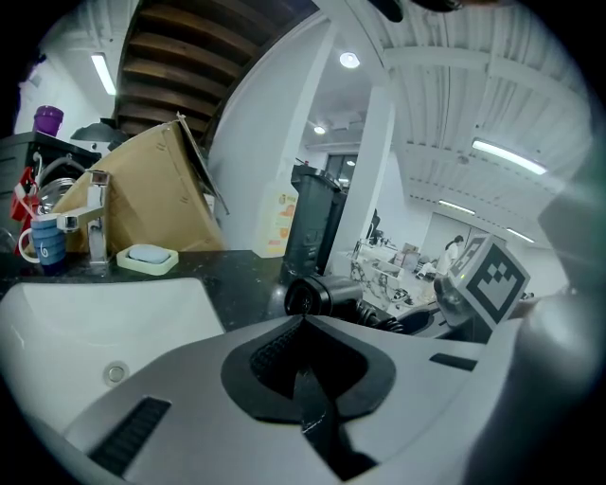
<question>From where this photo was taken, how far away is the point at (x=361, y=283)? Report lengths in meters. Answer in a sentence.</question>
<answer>From where the picture was taken, the point at (x=361, y=283) is about 0.866 m away.</answer>
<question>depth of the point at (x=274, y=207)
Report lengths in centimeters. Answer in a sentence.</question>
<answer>In this image, the depth of the point at (x=274, y=207) is roughly 38.1 cm.</answer>
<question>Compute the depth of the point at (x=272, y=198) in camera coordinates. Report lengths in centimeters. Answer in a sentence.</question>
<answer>The z-distance from the camera to the point at (x=272, y=198) is 38.0 cm.</answer>
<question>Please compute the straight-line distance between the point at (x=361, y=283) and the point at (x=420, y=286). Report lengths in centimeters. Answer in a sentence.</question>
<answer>Measured in 3D, the distance from the point at (x=361, y=283) to the point at (x=420, y=286) is 368.0 cm.</answer>
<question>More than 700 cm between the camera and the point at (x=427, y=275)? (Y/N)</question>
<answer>N</answer>
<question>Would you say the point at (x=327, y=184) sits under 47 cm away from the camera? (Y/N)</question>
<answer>N</answer>
